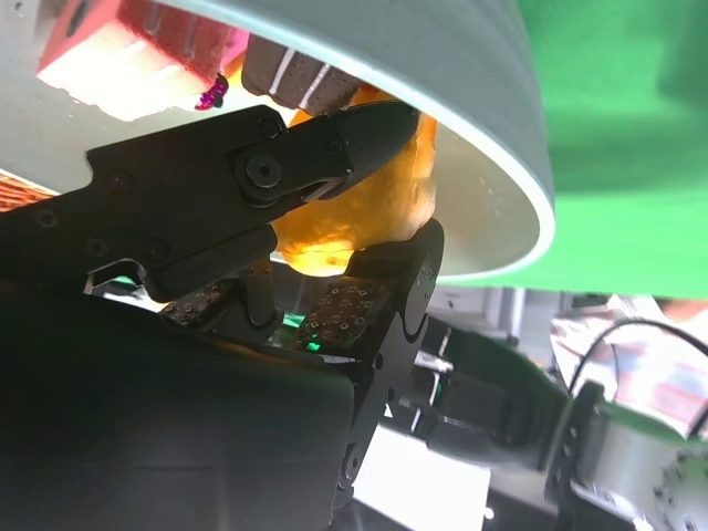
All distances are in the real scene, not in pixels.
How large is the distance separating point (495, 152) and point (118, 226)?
0.064 metres

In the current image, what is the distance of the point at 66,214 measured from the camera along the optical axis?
2.52 inches

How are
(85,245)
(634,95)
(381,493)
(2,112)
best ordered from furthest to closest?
(381,493) → (634,95) → (2,112) → (85,245)

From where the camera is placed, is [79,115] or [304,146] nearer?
[304,146]

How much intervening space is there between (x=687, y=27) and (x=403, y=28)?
5.76 inches

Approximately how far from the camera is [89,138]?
178mm

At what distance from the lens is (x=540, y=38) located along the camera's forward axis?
16.6 cm

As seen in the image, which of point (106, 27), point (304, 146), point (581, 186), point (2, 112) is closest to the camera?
point (304, 146)

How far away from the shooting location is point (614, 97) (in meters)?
0.192

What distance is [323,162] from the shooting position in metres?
0.089

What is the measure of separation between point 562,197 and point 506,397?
5.73 inches

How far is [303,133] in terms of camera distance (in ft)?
0.283

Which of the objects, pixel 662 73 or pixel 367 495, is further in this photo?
pixel 367 495

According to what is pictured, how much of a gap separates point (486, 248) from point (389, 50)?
11.5 centimetres

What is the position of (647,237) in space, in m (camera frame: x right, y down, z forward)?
(0.236, -0.022, 0.348)

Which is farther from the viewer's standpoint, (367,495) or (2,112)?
(367,495)

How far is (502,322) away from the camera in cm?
186.9

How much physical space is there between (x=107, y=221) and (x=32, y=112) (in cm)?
13.3

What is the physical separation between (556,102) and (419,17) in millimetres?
162

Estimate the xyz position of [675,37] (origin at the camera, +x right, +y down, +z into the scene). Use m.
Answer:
(0.115, -0.083, 0.155)

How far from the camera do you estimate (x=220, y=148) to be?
7.8 centimetres

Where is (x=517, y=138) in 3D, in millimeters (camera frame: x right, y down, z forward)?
(29, -24, 80)

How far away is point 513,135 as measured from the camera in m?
0.079
